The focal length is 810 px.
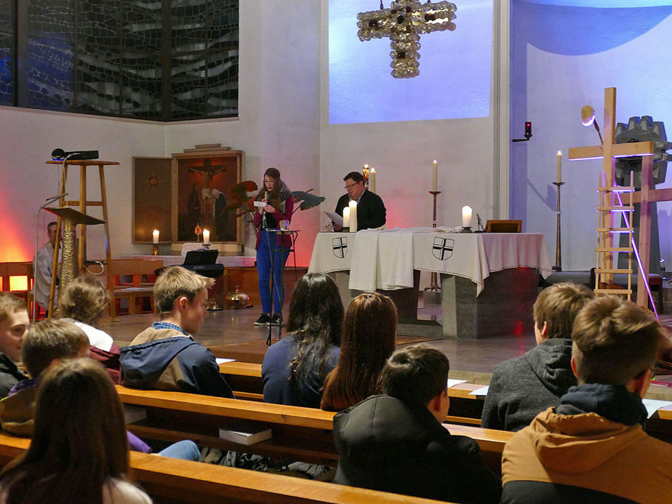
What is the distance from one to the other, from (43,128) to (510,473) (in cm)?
1053

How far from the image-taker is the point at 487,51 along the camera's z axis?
37.7ft

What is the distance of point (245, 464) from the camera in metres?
3.25

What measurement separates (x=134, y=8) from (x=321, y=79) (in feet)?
10.1

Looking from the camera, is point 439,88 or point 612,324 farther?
point 439,88

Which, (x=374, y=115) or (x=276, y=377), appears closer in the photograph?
(x=276, y=377)

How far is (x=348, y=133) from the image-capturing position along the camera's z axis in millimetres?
12414

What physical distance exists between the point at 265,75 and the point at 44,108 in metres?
3.17

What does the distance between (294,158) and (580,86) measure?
14.0ft

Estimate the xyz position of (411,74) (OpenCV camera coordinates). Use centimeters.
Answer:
(74, -176, 803)

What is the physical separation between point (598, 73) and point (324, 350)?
9391 mm

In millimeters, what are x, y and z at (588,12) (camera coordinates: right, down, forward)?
(3562, -3383, 11445)

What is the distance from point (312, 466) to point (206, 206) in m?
9.39

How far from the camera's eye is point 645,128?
33.7 ft

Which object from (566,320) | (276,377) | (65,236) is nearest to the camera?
(566,320)

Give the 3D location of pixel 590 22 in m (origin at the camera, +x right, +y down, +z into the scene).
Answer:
(3.59, -3.23, 11.44)

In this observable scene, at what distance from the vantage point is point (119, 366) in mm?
3570

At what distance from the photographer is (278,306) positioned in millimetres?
8289

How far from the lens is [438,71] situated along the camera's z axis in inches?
470

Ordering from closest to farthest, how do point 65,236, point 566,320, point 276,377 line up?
1. point 566,320
2. point 276,377
3. point 65,236

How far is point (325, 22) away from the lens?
12602 millimetres

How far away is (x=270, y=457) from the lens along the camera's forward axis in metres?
3.09

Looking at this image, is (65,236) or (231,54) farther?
(231,54)
